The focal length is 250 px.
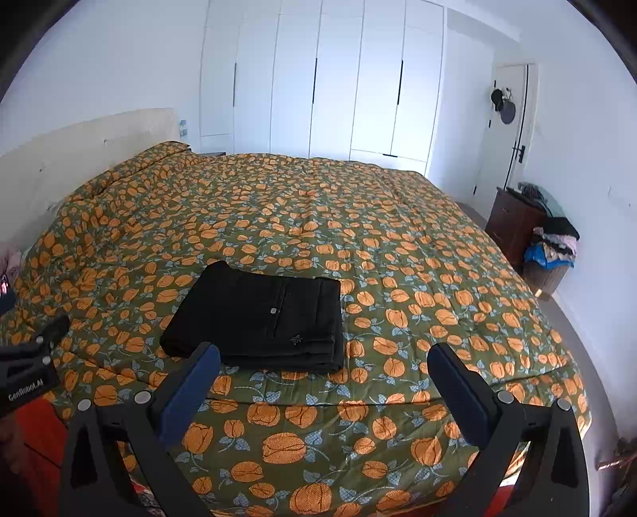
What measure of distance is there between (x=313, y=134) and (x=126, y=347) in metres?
2.251

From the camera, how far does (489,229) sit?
74.18 inches

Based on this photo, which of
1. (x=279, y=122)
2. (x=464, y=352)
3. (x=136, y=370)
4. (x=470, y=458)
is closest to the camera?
(x=470, y=458)

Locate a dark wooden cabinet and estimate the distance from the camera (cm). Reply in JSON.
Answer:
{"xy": [513, 222], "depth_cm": 147.3}

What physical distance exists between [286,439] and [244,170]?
1.339 meters

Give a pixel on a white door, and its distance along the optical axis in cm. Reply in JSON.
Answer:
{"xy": [505, 131], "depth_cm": 184.9}

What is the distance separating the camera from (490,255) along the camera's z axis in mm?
707

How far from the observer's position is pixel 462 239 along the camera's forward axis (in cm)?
76.9

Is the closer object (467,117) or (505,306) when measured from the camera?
(505,306)

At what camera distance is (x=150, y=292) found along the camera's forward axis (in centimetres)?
46.0

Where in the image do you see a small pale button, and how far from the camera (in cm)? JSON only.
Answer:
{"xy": [272, 311], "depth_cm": 42.6}

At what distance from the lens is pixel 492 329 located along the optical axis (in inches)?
17.65

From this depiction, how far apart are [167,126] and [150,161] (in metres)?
0.496

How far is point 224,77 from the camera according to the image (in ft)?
5.393

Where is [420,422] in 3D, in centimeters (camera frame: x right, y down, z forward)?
(15.1, 23.0, 30.3)

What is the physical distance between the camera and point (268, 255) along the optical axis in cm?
60.5

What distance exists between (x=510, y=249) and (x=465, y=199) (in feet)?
5.133

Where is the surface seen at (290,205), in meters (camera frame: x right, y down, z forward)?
(-0.118, -0.250, 0.878)

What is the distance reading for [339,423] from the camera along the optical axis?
0.304 m

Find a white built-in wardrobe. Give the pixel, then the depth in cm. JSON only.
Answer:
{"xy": [318, 87], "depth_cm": 176.1}

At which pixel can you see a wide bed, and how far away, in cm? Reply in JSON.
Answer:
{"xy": [458, 246], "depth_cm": 71.7}

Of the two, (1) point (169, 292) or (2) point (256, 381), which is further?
(1) point (169, 292)
